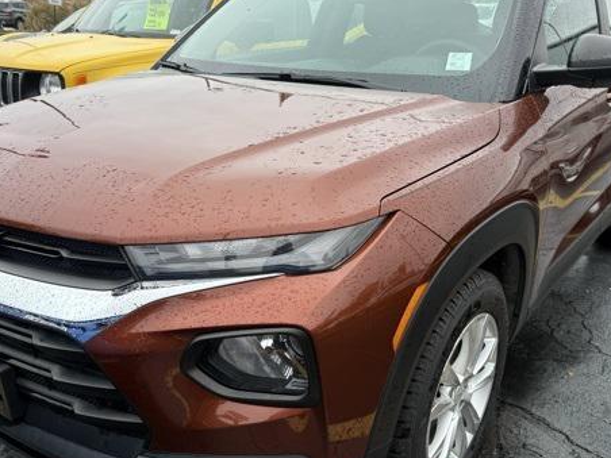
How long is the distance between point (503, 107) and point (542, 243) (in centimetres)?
53

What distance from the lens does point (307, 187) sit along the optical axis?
161cm

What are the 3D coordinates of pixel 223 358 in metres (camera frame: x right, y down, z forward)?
(-0.18, 0.29, 1.50)

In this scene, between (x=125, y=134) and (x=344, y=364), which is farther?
(x=125, y=134)

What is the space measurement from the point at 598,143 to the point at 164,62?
1.93 meters

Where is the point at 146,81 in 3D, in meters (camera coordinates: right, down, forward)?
(-0.61, -0.57, 2.65)

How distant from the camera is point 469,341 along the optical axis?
2.09 meters

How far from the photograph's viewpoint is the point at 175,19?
19.6 feet

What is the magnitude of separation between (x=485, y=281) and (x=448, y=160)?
40 cm

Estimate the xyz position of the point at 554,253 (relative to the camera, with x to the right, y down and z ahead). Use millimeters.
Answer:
(970, 95, 2666)

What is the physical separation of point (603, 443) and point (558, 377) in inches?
19.3

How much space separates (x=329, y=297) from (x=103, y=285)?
0.51 m

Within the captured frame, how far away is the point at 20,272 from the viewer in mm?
1634

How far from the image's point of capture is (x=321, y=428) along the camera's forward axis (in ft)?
5.05

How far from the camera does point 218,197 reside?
1586mm

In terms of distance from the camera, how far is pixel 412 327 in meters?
1.66

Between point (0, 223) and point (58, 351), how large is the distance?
1.20 ft

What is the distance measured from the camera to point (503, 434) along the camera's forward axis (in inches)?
102

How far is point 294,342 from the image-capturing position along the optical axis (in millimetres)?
1479

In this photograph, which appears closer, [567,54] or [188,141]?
[188,141]

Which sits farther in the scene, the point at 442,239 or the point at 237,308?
the point at 442,239

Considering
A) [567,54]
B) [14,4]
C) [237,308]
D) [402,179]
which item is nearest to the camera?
[237,308]

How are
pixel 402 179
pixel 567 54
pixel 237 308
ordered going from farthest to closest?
pixel 567 54, pixel 402 179, pixel 237 308
